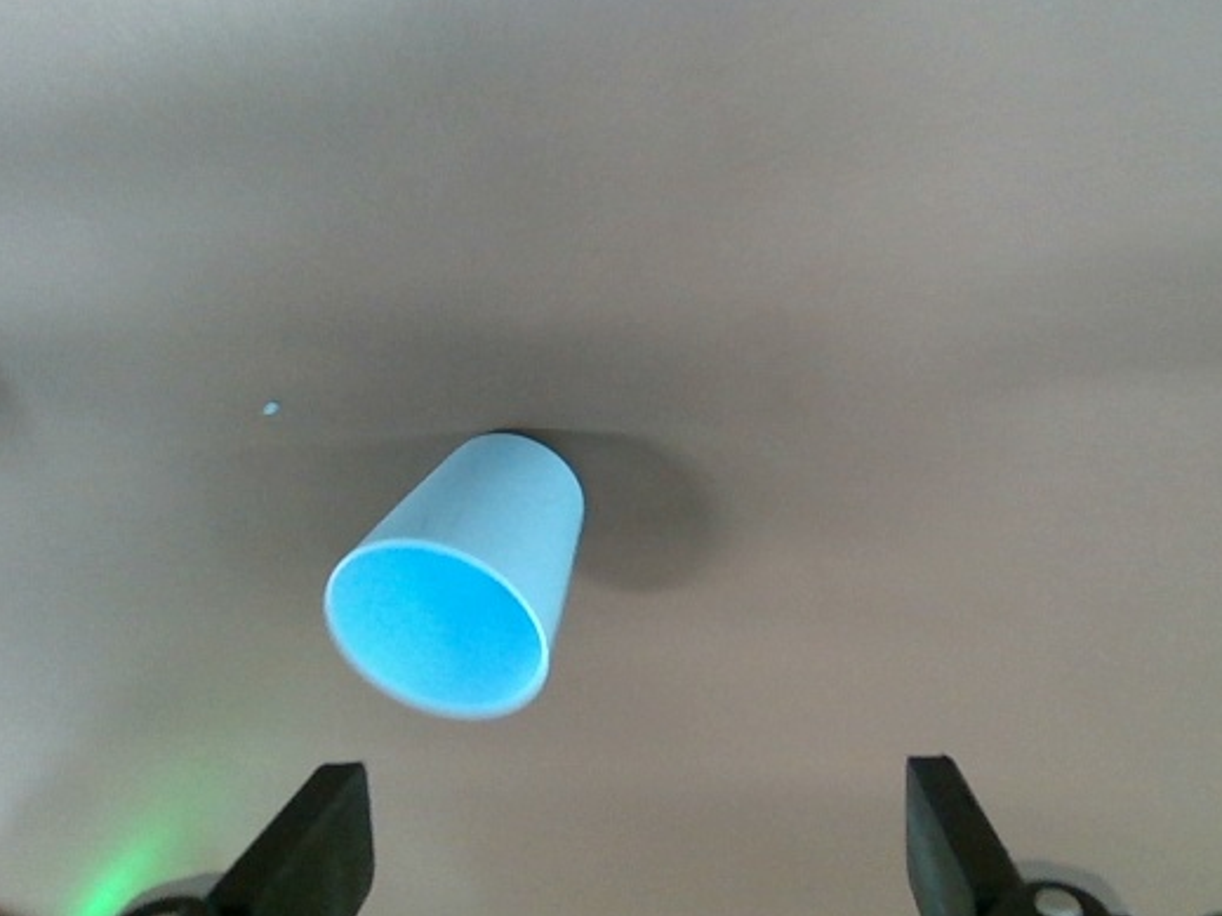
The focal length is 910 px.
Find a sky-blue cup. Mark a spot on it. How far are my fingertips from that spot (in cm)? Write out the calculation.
Where the fingertips would meet: at (642, 771), depth ~ 16.4 cm
Sky-blue cup: at (448, 599), depth ~ 31.5 cm
Ahead = object depth - fingertip depth = 31.5 - 16.4 = 15.1 cm
Right of the fingertips ~ -7.7 cm
Down from the fingertips ~ -0.4 cm
Straight-line distance = sqrt(ahead**2 + right**2 + down**2) = sqrt(15.1**2 + (-7.7)**2 + (-0.4)**2) = 17.0 cm
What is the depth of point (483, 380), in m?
0.342
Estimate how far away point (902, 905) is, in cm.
47.3
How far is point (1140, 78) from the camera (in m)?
0.252
